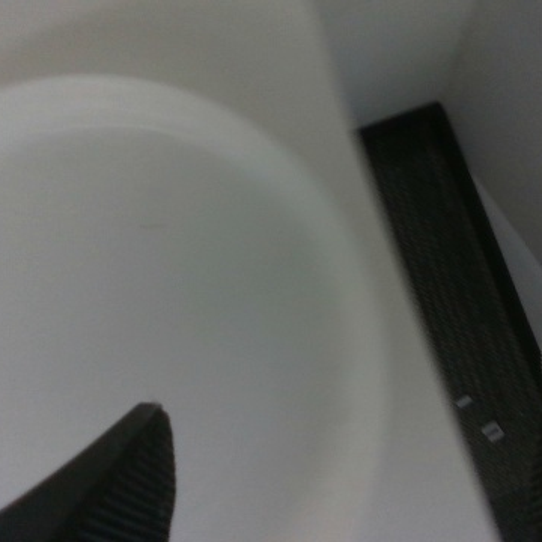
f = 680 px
the white bowl @ (92, 301) left/right of gripper: left
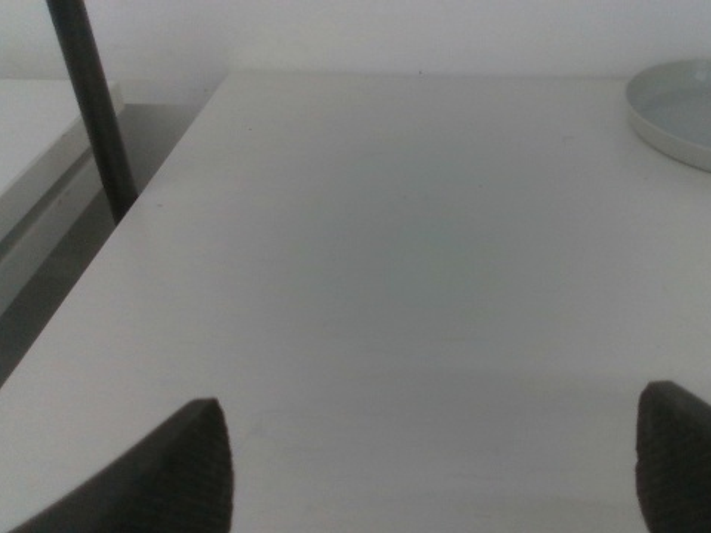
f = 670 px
the dark pole left/right of gripper: left
